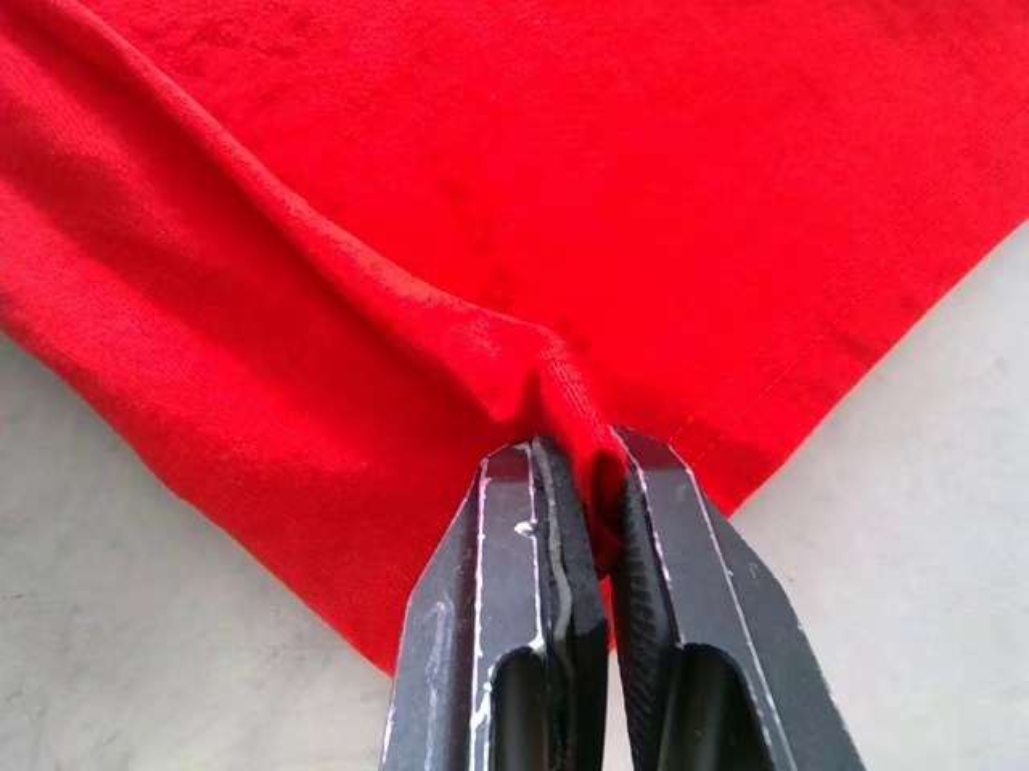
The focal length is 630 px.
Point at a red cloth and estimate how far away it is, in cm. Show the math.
Location: (692, 209)
Edge pixels: (12, 334), (899, 334)
Apparent size = 899 - 12 = 887 px
Real size ≈ 16.6 cm
Distance = focal length × real size / apparent size = 630 × 16.6 / 887 = 11.8 cm
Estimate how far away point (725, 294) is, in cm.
11.9
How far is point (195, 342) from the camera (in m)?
0.111
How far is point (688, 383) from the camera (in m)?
0.114
